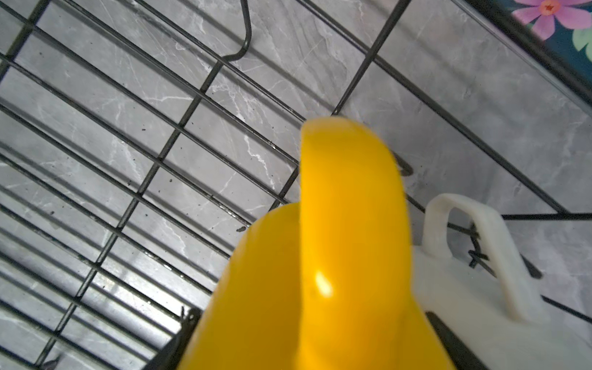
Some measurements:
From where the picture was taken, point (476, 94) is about 18.8 cm away.
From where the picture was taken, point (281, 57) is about 18.3 cm away.
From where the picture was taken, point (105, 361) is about 18.9 cm away.
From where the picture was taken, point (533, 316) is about 8.3 cm away.
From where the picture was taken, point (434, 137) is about 18.9 cm away.
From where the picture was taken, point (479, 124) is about 18.9 cm away.
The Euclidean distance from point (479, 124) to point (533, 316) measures 15.3 cm.
